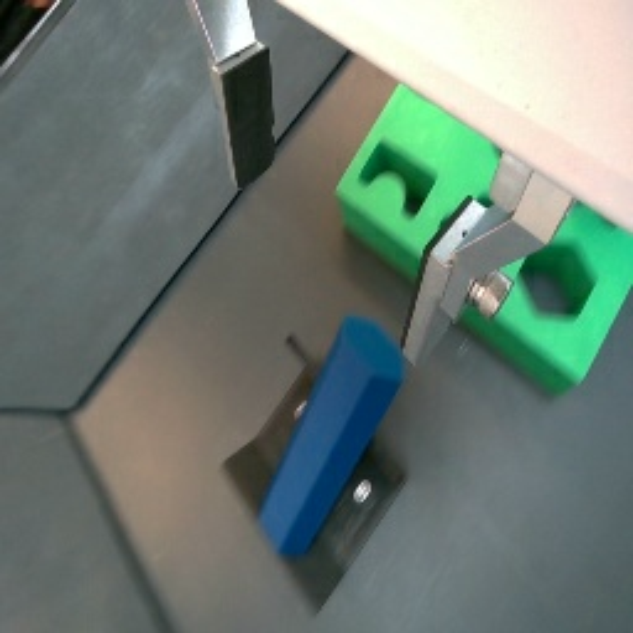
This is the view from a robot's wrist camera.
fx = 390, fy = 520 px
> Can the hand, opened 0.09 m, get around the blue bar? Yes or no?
Yes.
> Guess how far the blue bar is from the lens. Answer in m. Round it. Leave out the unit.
0.23
